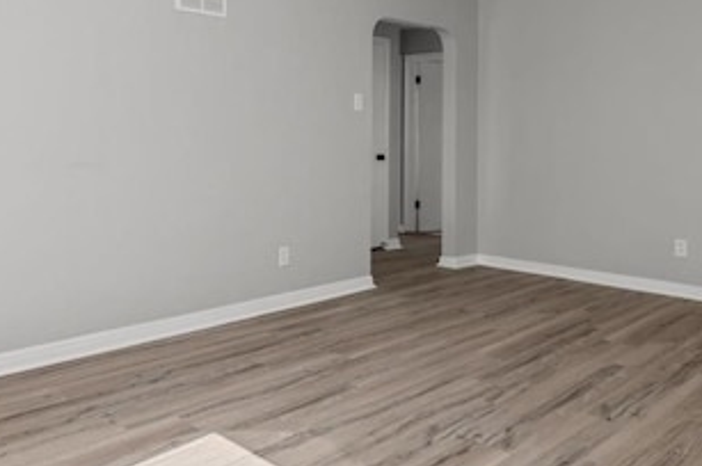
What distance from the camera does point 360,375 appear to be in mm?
3371

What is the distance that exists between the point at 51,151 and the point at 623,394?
9.80 feet

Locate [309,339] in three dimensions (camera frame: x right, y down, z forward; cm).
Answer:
(-24, 59, 395)

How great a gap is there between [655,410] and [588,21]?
11.2 feet

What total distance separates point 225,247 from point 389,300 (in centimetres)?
131

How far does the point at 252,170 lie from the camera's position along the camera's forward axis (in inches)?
170

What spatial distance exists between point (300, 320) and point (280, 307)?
0.99ft

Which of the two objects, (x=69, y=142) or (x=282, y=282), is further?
(x=282, y=282)

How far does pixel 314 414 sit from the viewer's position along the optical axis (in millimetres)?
2906

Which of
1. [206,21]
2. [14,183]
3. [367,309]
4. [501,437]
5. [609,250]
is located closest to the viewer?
[501,437]

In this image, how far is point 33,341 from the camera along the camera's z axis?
11.2 feet

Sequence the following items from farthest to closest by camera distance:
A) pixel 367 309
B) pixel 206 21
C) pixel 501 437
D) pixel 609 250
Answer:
pixel 609 250 > pixel 367 309 > pixel 206 21 > pixel 501 437

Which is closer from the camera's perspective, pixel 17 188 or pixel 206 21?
pixel 17 188

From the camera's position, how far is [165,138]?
12.6 ft

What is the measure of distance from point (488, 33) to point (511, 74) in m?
0.46

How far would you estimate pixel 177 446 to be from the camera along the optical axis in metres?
2.61

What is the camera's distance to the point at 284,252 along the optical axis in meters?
4.59

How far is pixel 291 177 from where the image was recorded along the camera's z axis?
4.56 metres

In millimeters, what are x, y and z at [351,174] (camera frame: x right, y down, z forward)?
(-6, -454, 4973)

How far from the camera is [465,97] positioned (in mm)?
5934

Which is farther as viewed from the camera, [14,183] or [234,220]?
[234,220]

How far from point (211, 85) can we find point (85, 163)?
914 mm

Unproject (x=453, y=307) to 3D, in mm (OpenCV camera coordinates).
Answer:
(697, 480, 4709)
